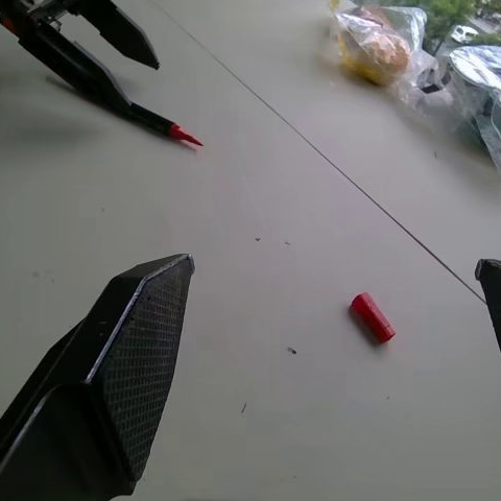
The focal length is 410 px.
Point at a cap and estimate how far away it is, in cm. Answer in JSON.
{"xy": [371, 318], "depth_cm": 25.1}
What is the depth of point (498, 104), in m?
0.442
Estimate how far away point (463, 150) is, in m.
0.481
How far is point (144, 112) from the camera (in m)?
0.323
